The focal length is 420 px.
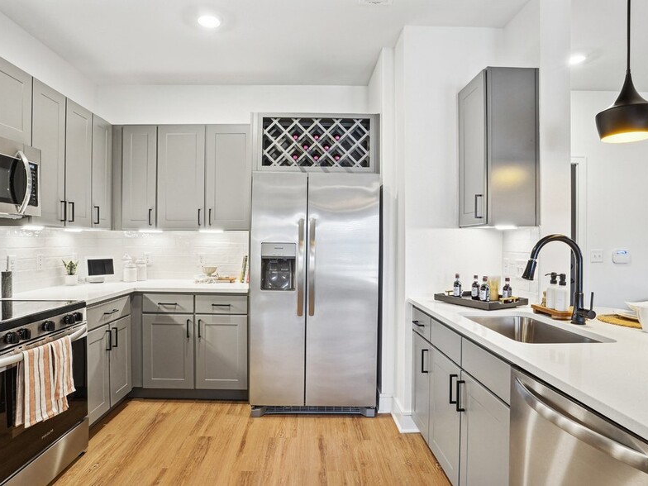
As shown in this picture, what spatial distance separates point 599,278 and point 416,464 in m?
1.50

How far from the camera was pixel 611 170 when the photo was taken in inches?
93.2

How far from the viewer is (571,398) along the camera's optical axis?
1.15 metres

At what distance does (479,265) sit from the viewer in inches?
113

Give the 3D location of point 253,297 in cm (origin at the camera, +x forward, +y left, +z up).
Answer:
(309, 51, -39)

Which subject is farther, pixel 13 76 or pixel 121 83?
pixel 121 83

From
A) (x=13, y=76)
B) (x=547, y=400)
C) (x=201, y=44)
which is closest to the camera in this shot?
(x=547, y=400)

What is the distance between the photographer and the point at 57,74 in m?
3.33

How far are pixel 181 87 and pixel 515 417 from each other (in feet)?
12.4

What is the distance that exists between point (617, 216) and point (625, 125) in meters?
0.88

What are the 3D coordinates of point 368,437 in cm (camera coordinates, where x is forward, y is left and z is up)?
(277, -29, -128)

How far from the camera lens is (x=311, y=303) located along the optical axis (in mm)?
3050

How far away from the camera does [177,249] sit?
156 inches

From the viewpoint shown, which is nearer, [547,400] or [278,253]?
[547,400]

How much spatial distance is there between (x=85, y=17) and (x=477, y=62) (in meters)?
2.59

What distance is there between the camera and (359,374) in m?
3.08

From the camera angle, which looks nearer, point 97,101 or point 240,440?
point 240,440

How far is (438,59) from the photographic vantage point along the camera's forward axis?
284 centimetres

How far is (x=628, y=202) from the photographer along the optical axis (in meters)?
2.33

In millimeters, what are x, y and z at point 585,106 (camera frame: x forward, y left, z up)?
(2383, -1498, 782)

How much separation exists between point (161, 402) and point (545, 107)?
3.39 meters

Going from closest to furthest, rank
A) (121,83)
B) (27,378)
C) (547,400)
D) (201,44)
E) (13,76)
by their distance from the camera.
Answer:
(547,400), (27,378), (13,76), (201,44), (121,83)

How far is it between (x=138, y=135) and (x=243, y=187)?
1.01 meters
